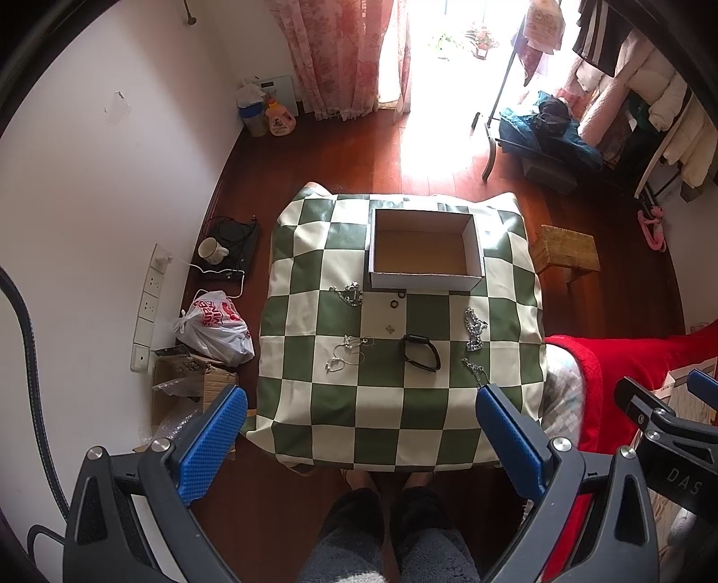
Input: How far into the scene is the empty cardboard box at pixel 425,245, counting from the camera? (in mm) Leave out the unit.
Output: 491
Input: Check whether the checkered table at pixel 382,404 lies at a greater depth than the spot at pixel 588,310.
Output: no
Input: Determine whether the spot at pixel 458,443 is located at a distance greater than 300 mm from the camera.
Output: yes
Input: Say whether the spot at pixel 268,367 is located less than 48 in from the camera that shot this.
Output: yes
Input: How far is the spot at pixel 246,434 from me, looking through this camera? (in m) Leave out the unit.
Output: 0.476
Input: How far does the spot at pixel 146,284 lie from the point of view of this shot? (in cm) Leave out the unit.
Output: 72.8
